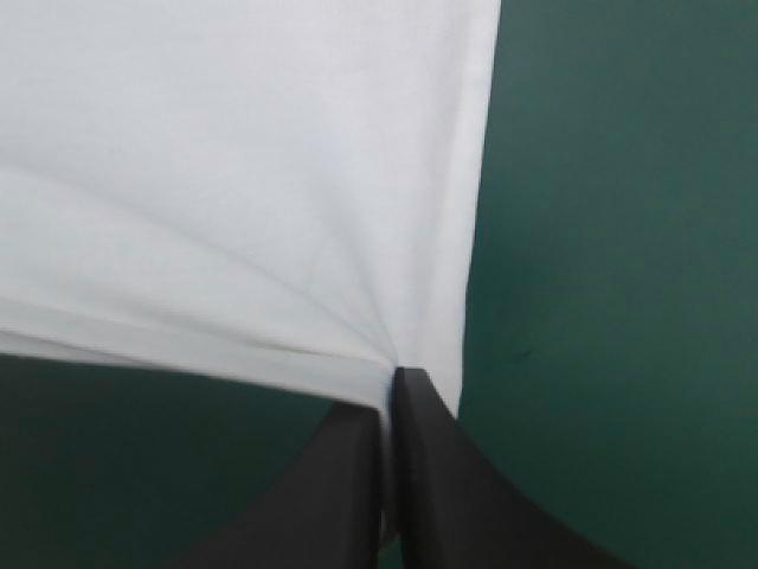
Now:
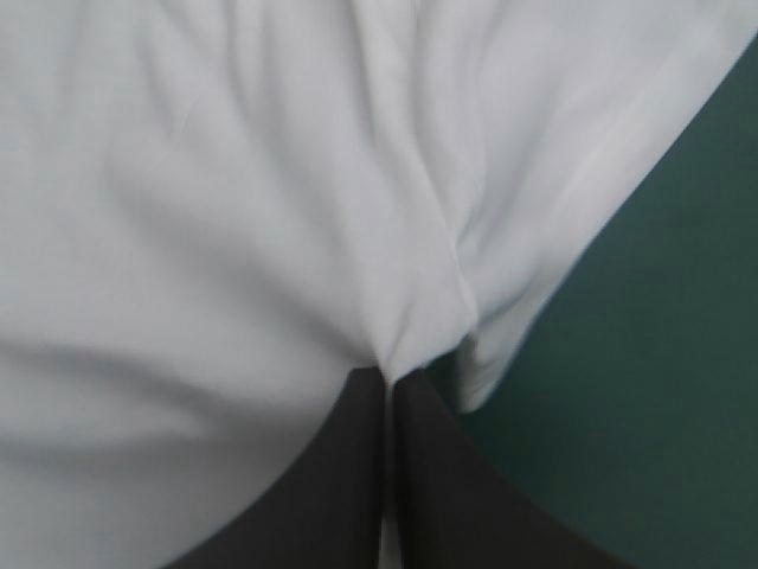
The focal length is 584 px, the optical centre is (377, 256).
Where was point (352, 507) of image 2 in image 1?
on the gripper
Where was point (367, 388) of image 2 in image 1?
on the gripper
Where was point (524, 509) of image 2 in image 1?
on the gripper
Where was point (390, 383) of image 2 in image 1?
on the gripper
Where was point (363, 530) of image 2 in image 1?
on the gripper
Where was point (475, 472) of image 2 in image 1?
on the gripper
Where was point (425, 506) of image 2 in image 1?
on the gripper
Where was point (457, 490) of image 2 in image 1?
on the gripper
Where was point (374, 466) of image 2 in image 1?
on the gripper
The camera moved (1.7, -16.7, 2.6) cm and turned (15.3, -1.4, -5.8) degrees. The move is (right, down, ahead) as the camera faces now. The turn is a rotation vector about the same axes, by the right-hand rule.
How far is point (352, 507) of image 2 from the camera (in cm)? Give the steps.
Match in image 1: it moves with the camera, so can't triangulate
Depth ≈ 7.2 cm
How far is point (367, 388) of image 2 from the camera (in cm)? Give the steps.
Match in image 1: it moves with the camera, so can't triangulate
Depth ≈ 10.7 cm
